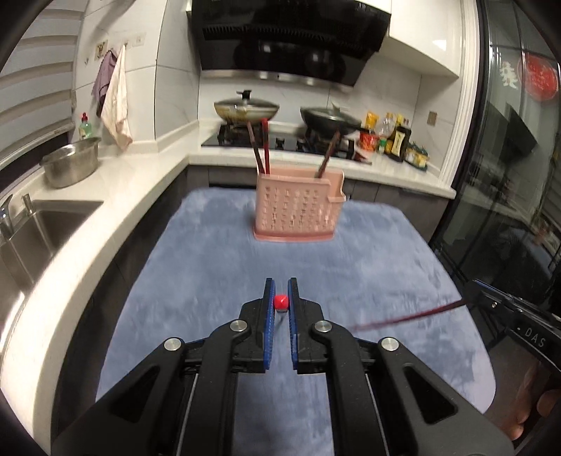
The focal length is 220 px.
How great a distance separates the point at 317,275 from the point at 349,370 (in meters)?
0.354

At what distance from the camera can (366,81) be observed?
1.062m

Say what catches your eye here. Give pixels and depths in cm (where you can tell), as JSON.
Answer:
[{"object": "pink perforated utensil holder", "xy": [298, 207], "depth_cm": 42.4}, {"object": "steel bowl", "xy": [70, 167]}, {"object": "sink", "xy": [39, 228]}, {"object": "blue mat", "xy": [217, 267], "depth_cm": 38.2}, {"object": "bright red chopstick", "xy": [281, 302]}]

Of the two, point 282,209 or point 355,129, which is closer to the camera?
point 282,209

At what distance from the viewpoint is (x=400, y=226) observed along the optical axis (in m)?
0.586

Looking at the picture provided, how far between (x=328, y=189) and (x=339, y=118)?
668mm

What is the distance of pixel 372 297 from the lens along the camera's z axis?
1.186 ft

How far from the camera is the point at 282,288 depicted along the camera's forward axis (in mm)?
360

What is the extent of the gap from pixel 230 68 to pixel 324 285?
3.894 feet

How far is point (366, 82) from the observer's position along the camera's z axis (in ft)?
3.492

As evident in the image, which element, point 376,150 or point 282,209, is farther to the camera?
point 376,150

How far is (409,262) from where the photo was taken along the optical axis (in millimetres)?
453

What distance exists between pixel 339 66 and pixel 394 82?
0.470 meters

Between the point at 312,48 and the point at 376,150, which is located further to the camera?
the point at 376,150

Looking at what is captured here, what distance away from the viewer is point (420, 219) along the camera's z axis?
0.985 metres

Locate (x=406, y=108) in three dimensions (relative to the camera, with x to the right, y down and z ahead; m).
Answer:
(0.882, -0.832, 1.155)

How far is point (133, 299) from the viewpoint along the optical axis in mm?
289

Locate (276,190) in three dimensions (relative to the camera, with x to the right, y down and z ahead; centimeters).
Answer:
(-0.9, -6.9, 39.8)
